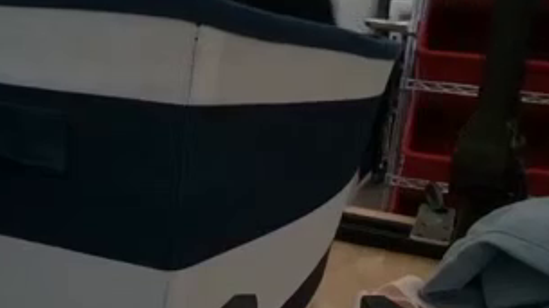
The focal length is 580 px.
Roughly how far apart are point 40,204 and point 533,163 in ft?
6.942

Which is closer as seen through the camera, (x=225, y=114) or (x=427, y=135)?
(x=225, y=114)

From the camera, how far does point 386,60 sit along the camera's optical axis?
1.085 ft

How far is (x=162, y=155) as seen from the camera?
20.7 cm

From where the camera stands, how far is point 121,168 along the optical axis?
0.696 feet

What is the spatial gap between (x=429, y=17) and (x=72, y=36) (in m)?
2.109

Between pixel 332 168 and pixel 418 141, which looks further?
pixel 418 141

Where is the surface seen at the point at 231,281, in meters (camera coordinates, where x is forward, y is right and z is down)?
(0.259, -0.020, 0.058)

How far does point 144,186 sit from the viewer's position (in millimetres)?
212

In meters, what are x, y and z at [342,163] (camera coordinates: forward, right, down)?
(0.348, 0.040, 0.006)

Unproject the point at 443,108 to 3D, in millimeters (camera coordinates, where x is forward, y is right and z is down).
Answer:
(2195, 621, -160)

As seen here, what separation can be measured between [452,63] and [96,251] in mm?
2040

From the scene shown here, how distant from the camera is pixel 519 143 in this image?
2.259 ft

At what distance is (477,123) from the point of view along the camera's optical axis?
692 millimetres

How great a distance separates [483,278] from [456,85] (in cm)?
171.1

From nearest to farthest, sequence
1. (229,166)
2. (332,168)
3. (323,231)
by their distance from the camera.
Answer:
(229,166)
(332,168)
(323,231)

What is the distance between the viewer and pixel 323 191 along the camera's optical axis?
13.24 inches

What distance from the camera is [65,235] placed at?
0.227 metres

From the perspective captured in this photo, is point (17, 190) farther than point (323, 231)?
No

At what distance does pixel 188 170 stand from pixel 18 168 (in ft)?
0.231

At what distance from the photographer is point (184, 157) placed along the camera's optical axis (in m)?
0.208

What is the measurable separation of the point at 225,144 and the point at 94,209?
0.056 m

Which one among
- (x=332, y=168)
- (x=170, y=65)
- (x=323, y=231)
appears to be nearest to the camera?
(x=170, y=65)
